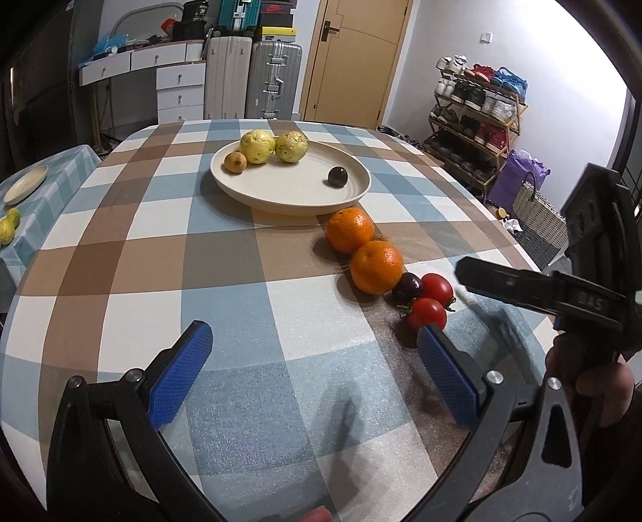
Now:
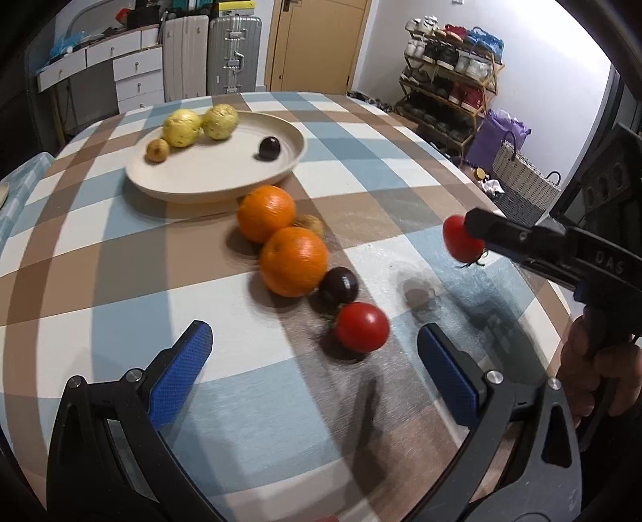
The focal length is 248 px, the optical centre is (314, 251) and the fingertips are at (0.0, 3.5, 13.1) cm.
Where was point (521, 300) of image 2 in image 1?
[531, 319]
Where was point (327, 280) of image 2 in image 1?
[400, 282]
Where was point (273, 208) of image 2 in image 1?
[362, 225]
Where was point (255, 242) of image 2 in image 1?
[339, 251]
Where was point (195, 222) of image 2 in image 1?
[280, 229]
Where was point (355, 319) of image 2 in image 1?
[425, 308]
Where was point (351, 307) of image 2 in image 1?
[421, 300]
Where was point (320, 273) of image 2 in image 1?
[399, 276]
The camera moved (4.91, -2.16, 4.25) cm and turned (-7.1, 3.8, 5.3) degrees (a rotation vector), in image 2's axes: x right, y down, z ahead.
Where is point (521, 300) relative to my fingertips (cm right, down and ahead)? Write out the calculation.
Match in image 1: (531, 319)
Lens distortion: too large to triangulate
Depth by eye ≈ 18.8 cm
Right of the camera ≈ 21.8 cm
Down from the camera ≈ 5.1 cm
Offset = (right, down, depth) − fingertips = (21.8, 5.1, 18.8) − (0.0, 3.5, 13.1) = (21.8, 1.6, 5.7) cm
Would closing now pinch that exact spot? no
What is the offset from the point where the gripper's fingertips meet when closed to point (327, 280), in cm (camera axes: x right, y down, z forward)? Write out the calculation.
Match in image 1: (400, 282)
Lens distortion: too large to triangulate
Depth by eye ≈ 14.7 cm
Right of the camera = (x − centre x) × depth / focal length = (327 − 314) × 14.7 / 248 = 0.8 cm
Down from the camera = (y − centre y) × depth / focal length = (280 − 251) × 14.7 / 248 = 1.7 cm
Offset = (right, down, depth) − fingertips = (0.8, 1.7, 14.7) − (0.0, 3.5, 13.1) = (0.8, -1.8, 1.6) cm
Would closing now pinch that exact spot? no
